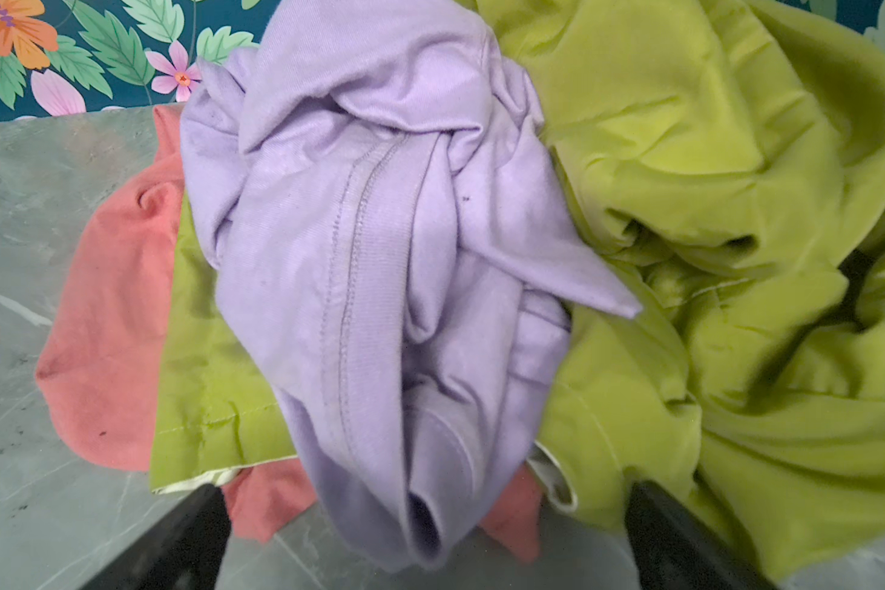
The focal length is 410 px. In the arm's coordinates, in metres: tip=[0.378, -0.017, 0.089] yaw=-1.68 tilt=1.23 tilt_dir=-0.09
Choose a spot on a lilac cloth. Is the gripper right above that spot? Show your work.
Lilac cloth: at (392, 247)
Going straight down, the gripper lands at: (420, 501)
Gap right in the picture ≈ -0.007 m
Gap up in the picture ≈ 0.065 m
Picture right, in the arm's axes = (cos(yaw), sin(yaw)) = (cos(-1.68), sin(-1.68)) = (-0.109, -0.994)
Picture up, in the arm's axes = (-sin(yaw), cos(yaw)) = (0.994, -0.109)
Move = gap right × picture right + gap up × picture up = -0.007 × (-0.109, -0.994) + 0.065 × (0.994, -0.109) = (0.065, 0.000) m
New position = tip + move = (0.378, -0.017) + (0.065, 0.000) = (0.443, -0.017) m
Length of the move = √(0.065² + 0.000²) = 0.065 m
Lined up (within 0.02 m)? 0.065 ≥ 0.02, so no
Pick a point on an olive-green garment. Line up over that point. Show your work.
Olive-green garment: at (783, 391)
Going straight down, the gripper lands at: (420, 501)
Gap right in the picture ≈ 0.106 m
Gap up in the picture ≈ 0.028 m
Picture right, in the arm's axes = (cos(yaw), sin(yaw)) = (cos(-1.68), sin(-1.68)) = (-0.109, -0.994)
Picture up, in the arm's axes = (-sin(yaw), cos(yaw)) = (0.994, -0.109)
Move = gap right × picture right + gap up × picture up = 0.106 × (-0.109, -0.994) + 0.028 × (0.994, -0.109) = (0.016, -0.108) m
New position = tip + move = (0.378, -0.017) + (0.016, -0.108) = (0.394, -0.125) m
Length of the move = √(0.016² + (-0.108)²) = 0.109 m
Lined up already (within 0.02 m)? 0.109 ≥ 0.02, so no
